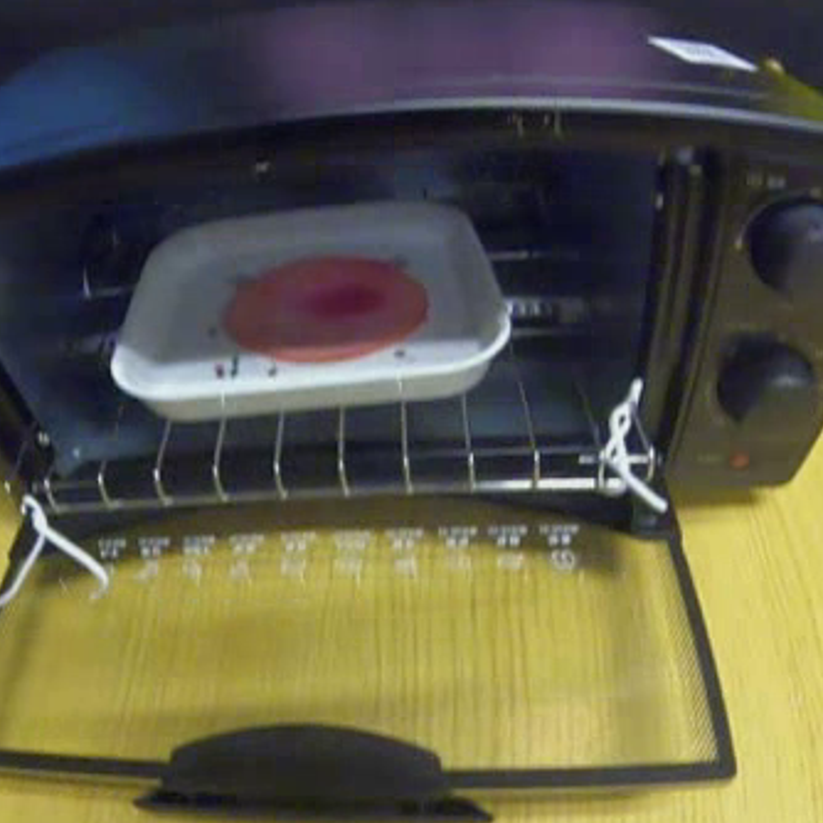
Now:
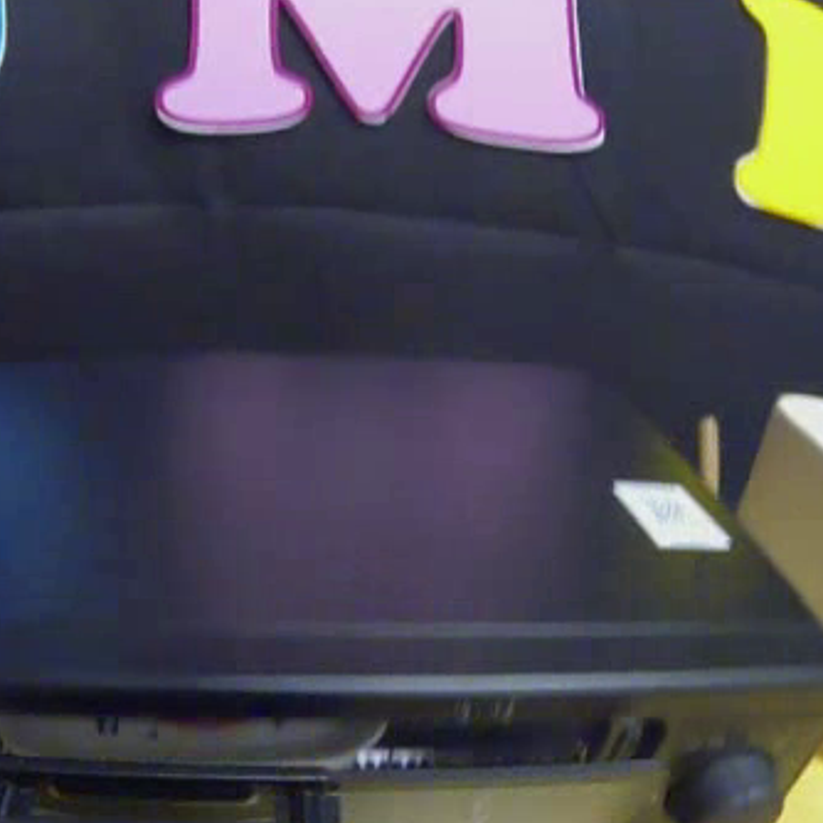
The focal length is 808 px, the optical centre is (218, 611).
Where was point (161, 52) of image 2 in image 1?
out of view
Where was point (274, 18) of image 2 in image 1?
out of view
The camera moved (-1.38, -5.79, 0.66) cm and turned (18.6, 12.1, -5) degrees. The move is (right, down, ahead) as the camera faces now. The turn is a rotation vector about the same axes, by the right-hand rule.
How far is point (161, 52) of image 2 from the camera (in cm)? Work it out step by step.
Match in image 1: out of view, so can't triangulate
Depth ~ 50.9 cm
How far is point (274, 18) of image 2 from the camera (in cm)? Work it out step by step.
Match in image 1: out of view, so can't triangulate
Depth ~ 48.8 cm
